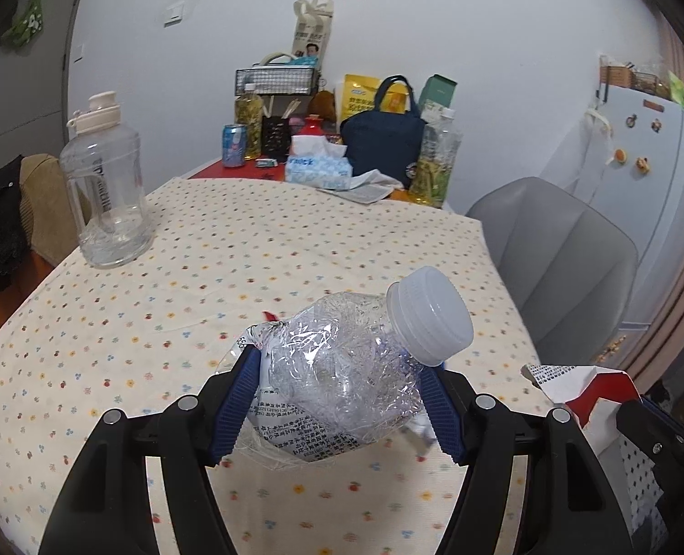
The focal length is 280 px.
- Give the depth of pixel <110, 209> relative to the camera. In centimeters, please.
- 25.5 centimeters.
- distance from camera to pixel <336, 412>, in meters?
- 0.092 meters.
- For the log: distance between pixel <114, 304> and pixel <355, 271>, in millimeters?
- 298 millimeters.
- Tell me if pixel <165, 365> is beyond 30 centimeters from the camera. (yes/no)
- No.
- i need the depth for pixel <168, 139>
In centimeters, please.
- 90.3 centimeters.
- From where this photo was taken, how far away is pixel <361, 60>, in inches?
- 29.4 inches.
